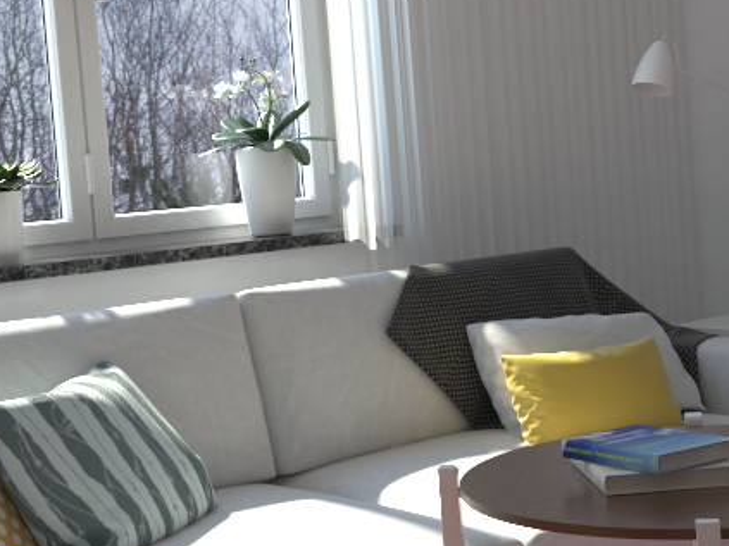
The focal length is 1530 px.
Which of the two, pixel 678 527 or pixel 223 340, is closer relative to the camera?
pixel 678 527

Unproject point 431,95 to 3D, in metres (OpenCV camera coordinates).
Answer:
(0.17, -0.46, 3.92)

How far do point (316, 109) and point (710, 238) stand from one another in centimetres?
137

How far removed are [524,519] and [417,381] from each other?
1680 mm

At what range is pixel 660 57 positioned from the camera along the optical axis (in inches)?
150

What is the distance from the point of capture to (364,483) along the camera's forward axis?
3125 millimetres

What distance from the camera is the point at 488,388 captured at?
3499 millimetres

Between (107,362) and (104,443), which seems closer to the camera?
(104,443)

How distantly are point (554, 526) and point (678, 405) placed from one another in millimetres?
1701

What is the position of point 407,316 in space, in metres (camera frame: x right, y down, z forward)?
(0.10, 0.10, 3.48)

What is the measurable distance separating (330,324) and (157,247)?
21.7 inches

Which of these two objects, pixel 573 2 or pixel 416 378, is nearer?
pixel 416 378

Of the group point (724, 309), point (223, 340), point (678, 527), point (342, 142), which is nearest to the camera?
point (678, 527)

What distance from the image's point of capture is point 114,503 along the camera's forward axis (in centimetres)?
260

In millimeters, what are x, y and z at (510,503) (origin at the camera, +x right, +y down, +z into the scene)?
(177, 280, 1854)

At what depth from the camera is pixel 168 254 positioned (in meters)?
3.49

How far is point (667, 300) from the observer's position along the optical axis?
4.50 meters

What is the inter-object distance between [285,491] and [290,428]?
9.6 inches

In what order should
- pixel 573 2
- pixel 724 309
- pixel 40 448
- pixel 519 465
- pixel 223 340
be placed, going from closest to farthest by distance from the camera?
pixel 519 465 < pixel 40 448 < pixel 223 340 < pixel 573 2 < pixel 724 309

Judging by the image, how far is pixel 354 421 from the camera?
335 centimetres

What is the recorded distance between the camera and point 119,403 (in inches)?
110

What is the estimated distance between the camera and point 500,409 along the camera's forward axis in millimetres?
3455

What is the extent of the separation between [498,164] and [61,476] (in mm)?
1868
